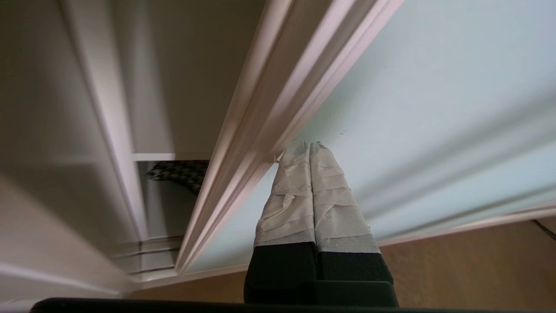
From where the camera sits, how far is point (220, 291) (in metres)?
0.798

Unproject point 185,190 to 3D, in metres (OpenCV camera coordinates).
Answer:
(-0.267, 0.089, 0.822)

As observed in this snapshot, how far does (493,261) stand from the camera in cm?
121.3

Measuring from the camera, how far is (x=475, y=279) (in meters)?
1.129

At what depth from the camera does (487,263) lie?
3.924ft

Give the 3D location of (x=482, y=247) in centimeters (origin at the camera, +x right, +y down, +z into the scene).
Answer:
(89.4, 38.4, 122.4)

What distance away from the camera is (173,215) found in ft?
2.503

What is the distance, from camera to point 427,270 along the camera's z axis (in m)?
1.061

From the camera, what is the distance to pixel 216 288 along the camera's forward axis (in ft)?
2.621

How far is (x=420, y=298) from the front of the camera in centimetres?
99.8

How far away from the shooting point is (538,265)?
1.298 metres
